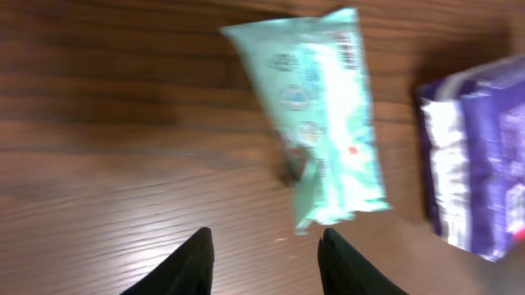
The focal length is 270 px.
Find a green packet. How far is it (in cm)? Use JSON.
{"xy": [303, 58], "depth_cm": 13.0}
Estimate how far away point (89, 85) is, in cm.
12.1
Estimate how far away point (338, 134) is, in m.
0.145
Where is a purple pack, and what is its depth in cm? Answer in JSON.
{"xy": [472, 102], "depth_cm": 16.4}
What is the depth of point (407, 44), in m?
0.197
